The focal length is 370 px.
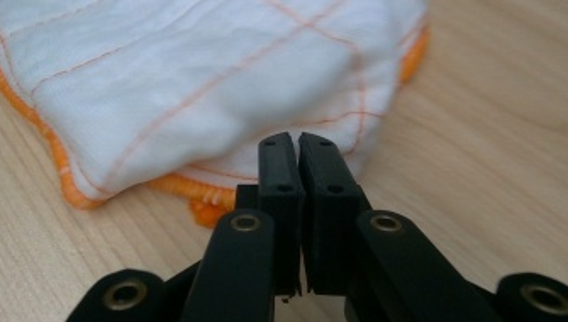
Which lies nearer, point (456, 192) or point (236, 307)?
point (236, 307)

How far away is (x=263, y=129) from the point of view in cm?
11.7

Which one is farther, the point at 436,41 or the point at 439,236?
the point at 436,41

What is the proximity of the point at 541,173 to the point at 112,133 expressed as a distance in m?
0.151

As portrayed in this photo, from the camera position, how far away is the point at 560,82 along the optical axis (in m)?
0.167

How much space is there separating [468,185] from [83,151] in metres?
0.131

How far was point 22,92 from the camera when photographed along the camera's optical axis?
136 millimetres

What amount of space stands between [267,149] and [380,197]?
5.7 cm

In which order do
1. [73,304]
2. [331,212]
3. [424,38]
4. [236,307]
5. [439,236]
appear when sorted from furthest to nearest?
[424,38]
[439,236]
[73,304]
[331,212]
[236,307]

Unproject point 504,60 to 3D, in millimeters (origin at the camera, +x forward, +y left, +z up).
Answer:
(171, -99, 46)

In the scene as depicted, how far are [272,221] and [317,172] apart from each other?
18 mm

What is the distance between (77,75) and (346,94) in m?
0.094

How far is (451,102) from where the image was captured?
0.157 metres

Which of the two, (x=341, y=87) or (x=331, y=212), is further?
(x=341, y=87)

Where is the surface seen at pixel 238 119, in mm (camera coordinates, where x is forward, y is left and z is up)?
(111, 14, 13)

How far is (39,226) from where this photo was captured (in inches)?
4.63

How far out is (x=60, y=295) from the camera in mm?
108

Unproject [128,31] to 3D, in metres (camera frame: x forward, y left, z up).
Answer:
(0.142, 0.063, 0.052)

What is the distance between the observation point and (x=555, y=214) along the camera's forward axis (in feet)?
0.444

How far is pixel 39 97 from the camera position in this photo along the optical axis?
129mm

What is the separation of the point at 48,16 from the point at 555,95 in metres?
0.224

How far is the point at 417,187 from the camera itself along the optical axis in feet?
0.447

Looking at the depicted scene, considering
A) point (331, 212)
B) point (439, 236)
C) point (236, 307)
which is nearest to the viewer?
point (236, 307)
